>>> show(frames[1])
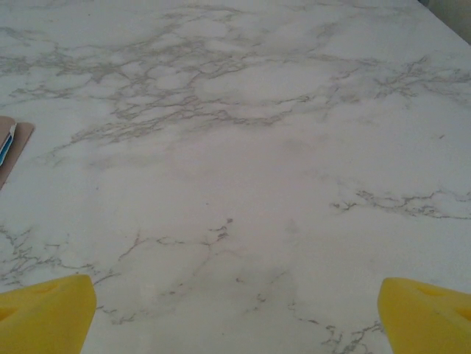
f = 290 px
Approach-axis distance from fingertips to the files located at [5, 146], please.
4.8 inches or so.

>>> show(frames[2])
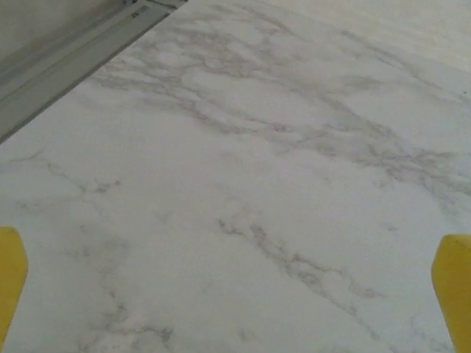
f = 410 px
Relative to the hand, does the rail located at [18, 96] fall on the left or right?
I'd say left.

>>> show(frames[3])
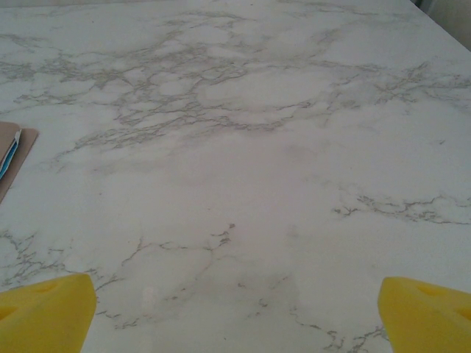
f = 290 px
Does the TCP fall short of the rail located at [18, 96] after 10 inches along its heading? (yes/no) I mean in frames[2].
No

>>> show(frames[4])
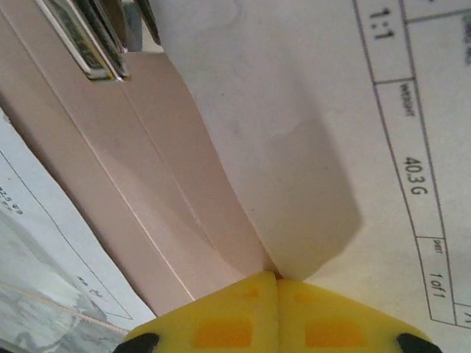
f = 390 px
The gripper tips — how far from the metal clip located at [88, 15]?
2.9 inches from the fingertips.

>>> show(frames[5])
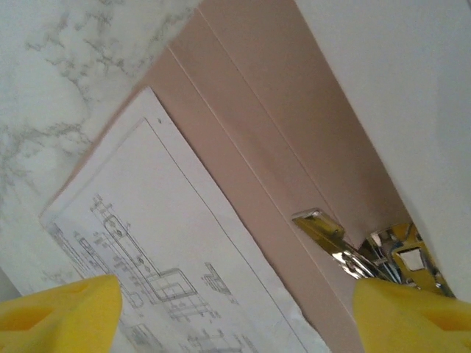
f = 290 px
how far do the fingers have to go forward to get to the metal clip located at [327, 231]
0.8 inches in the pointing direction.

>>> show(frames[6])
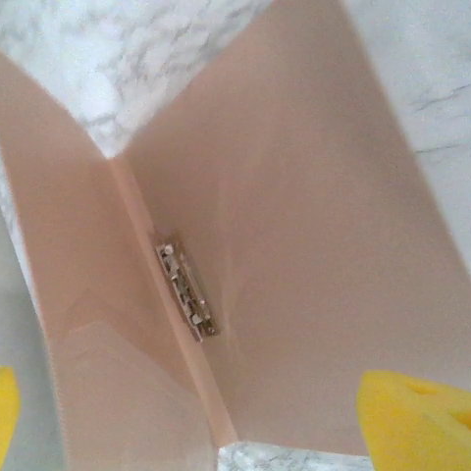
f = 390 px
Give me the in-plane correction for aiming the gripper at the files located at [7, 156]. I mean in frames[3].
Shift it 6.4 inches to the left and 0.1 inches up.

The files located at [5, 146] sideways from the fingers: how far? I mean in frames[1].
6.4 inches to the left, approximately.

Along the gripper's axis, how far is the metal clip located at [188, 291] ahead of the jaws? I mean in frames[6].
9.6 inches from the fingertips.

